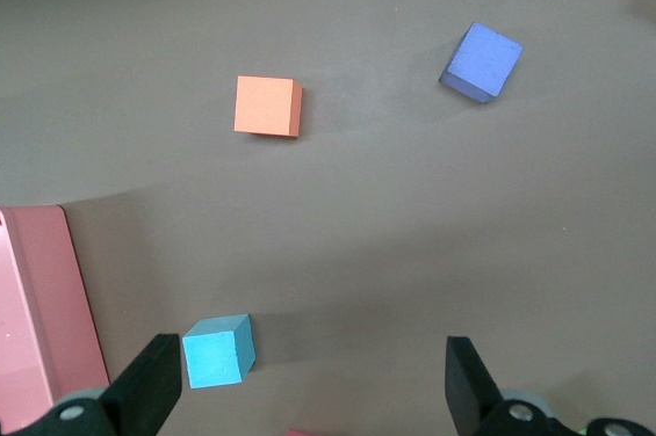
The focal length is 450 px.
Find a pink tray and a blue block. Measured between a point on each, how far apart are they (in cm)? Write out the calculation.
Pink tray: at (52, 363), depth ~ 47.9 cm
Blue block: at (485, 56), depth ~ 46.5 cm
Difference across the image ~ 56.4 cm
Depth difference = 47.9 - 46.5 = 1.4 cm
Distance = sqrt(difference across the image**2 + depth difference**2) = sqrt(56.4**2 + 1.4**2) = 56.4 cm
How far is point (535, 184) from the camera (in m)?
0.527
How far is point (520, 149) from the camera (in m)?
0.526
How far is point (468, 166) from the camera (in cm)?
53.1
